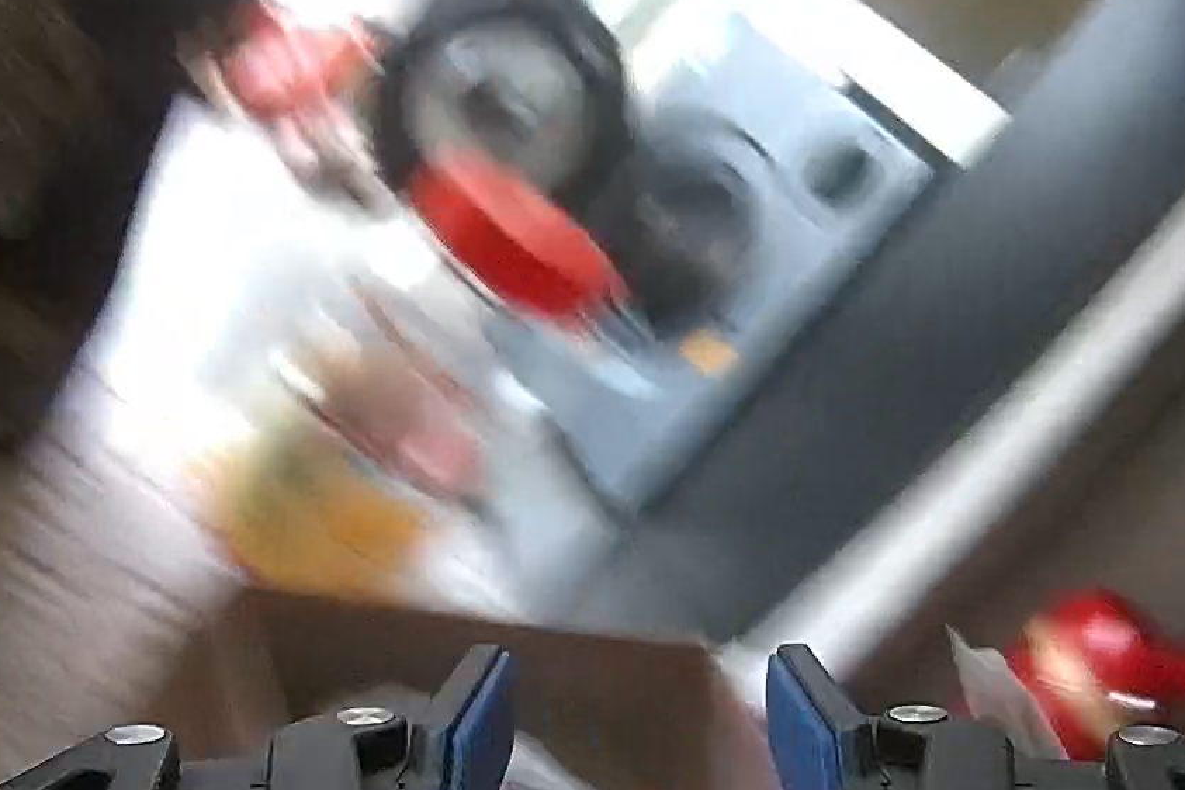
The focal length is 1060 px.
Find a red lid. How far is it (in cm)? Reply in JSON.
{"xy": [488, 219], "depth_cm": 29.0}
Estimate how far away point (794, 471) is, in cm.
164.0
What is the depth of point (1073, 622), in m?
1.326
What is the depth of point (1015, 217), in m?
1.480
